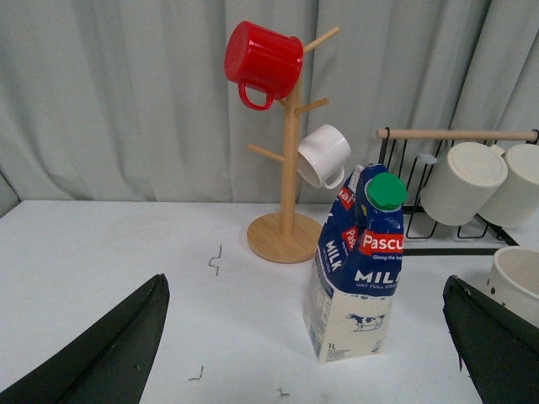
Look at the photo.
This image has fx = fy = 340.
(1) what in-plane offset gets the end effector aligned with the red mug @ (263,58) in the wrist cam view
Use centimetres. Return JSON. Use signs: + is right and up.
Solution: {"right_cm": -1.6, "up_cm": 2.7}
(2) From the wrist camera, does the cup @ (324,151) show up left or right of the gripper? Return JSON.
Solution: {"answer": "right"}
(3) Find the left/right offset of the small white mug @ (470,172) relative to the tips of the gripper. Use centimetres. Return JSON. Positive means right.
Solution: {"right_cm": 24.9}
(4) How far ahead of your fingertips is the red mug @ (263,58), counting only the way the gripper faces in centimetres? Return JSON.
Solution: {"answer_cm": 32.3}
